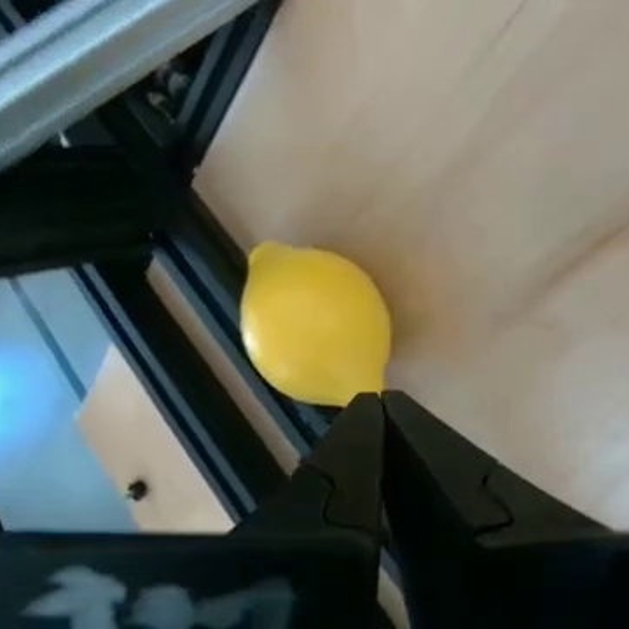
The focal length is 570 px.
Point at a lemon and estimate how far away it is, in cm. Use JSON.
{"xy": [317, 327], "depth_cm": 16.5}
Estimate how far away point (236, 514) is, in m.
0.226
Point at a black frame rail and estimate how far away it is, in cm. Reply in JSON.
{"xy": [200, 297], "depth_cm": 21.4}
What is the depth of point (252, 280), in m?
0.175
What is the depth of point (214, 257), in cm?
21.2
